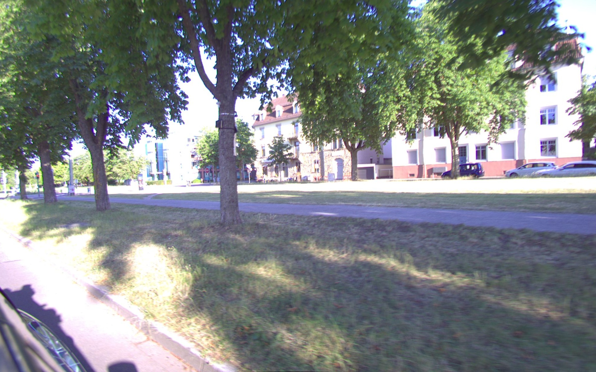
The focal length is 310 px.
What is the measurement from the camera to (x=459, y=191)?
16841 mm

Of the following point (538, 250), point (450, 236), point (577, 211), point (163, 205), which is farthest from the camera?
point (163, 205)

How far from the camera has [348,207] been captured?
1030cm

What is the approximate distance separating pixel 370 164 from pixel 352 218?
4698cm

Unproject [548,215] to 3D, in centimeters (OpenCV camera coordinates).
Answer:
(566, 66, 688)

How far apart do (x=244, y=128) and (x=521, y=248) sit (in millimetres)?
44414

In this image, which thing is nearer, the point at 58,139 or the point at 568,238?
the point at 568,238

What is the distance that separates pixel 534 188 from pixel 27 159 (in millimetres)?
40880

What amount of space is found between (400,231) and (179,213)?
8525mm

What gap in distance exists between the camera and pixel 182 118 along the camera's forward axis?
9525mm

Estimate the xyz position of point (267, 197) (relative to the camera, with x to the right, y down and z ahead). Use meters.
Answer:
(-1.52, 0.74, 18.21)

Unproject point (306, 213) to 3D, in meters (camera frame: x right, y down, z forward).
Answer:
(0.39, 0.83, 9.32)

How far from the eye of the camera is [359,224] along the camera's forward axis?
6981mm

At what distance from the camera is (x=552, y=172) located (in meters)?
25.3

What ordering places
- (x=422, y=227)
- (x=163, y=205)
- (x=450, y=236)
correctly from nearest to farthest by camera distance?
(x=450, y=236) → (x=422, y=227) → (x=163, y=205)

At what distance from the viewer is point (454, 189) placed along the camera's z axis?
1862cm

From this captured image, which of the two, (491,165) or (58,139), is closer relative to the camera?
(58,139)

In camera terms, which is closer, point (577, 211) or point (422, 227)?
point (422, 227)

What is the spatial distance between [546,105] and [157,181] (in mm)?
78222

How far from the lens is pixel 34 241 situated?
8.26 meters

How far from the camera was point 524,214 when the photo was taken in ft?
23.3

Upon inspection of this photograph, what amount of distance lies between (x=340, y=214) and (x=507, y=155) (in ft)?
116

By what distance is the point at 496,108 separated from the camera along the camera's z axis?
73.8 ft
